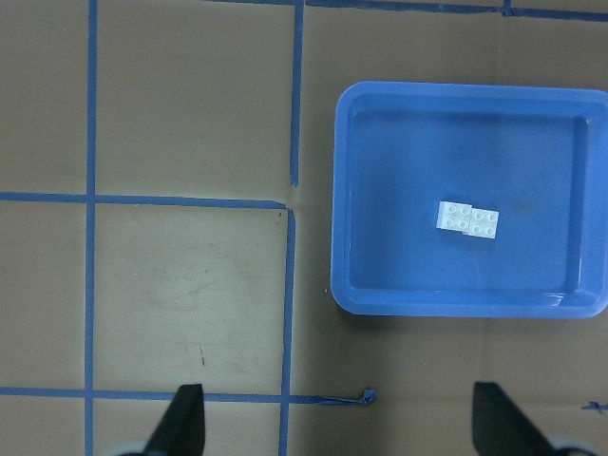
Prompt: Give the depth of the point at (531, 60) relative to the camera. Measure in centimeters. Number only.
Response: 53.0

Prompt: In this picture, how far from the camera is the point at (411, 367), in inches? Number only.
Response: 21.6

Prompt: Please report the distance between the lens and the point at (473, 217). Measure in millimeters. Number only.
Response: 519

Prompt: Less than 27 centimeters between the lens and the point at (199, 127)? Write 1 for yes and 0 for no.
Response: 0

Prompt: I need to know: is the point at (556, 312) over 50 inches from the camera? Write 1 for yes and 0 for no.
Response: 0

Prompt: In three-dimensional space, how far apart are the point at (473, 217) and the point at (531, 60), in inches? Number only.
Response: 8.0

